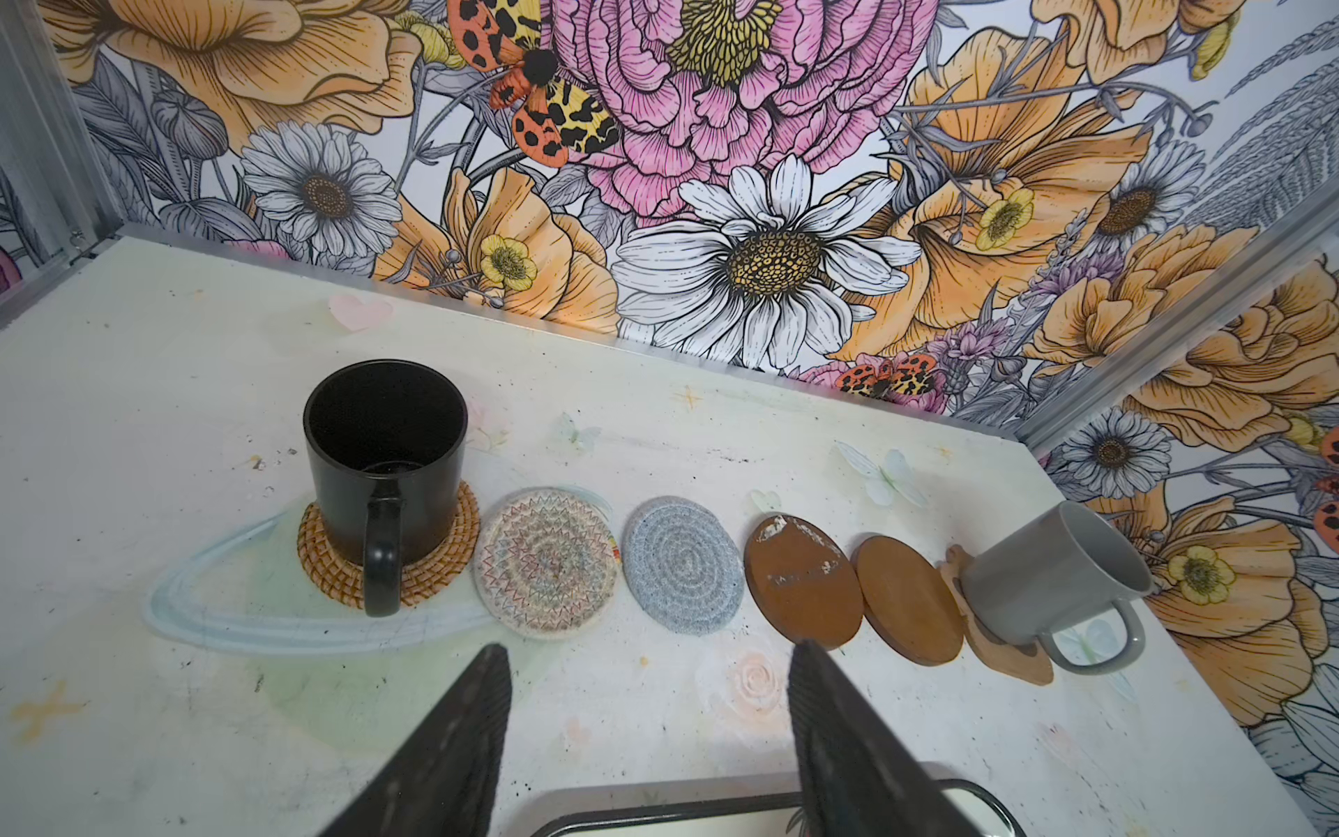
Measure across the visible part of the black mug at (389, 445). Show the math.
True span ≈ 12.0 cm
Edge pixels: (374, 360), (412, 563)
Span in pixels = √((412 − 374)² + (563 − 360)²) = 207 px
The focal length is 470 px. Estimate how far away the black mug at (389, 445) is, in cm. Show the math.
Depth = focal length × true span / span in pixels = 470 × 12.0 / 207 = 27.2 cm
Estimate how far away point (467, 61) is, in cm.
38.2
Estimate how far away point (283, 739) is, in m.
0.238
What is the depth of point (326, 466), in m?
0.233
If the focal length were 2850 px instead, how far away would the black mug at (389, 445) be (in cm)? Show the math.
Depth = focal length × true span / span in pixels = 2850 × 12.0 / 207 = 165.2 cm
